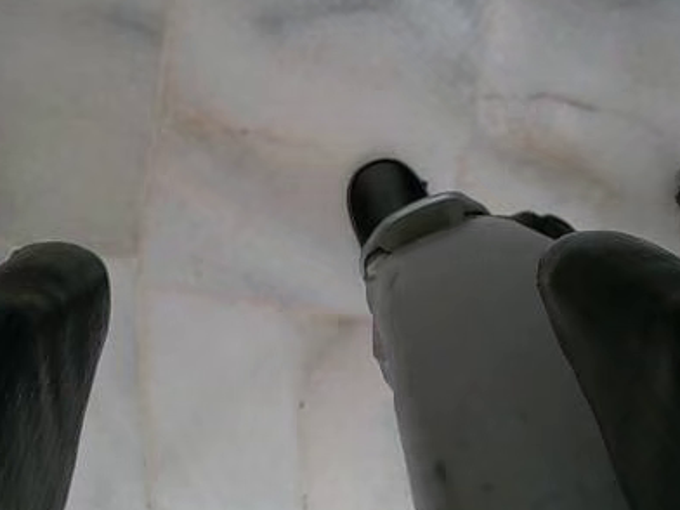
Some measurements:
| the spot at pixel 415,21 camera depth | 58 cm |
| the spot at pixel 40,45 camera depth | 58 cm |
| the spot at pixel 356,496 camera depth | 65 cm |
